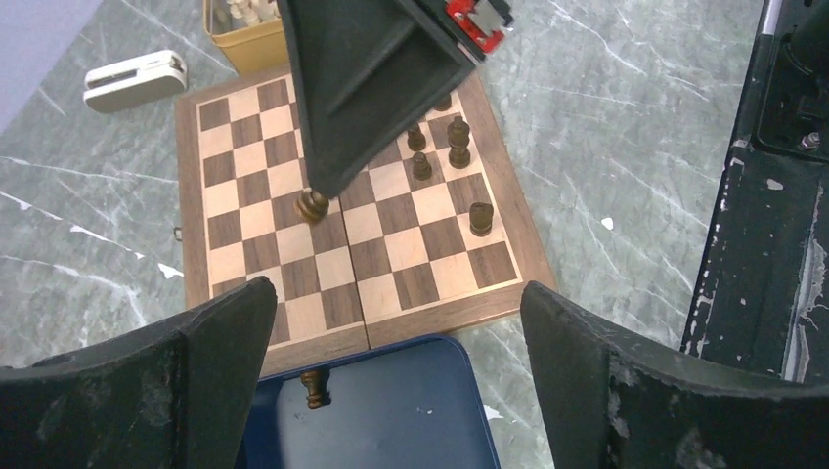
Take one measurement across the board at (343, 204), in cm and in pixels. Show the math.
Real size ≈ 28.6 cm
Opposite edges: (183, 243), (511, 164)
Apparent size = √((511 - 183)² + (243 - 164)²) = 337 px
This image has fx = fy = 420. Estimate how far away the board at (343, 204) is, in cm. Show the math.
Distance = focal length · real size / apparent size = 420 · 28.6 / 337 = 35.6 cm
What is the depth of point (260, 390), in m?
0.332
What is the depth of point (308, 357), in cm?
31.4
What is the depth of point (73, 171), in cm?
43.7
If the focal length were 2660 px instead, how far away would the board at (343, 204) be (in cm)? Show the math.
Distance = focal length · real size / apparent size = 2660 · 28.6 / 337 = 225.7 cm
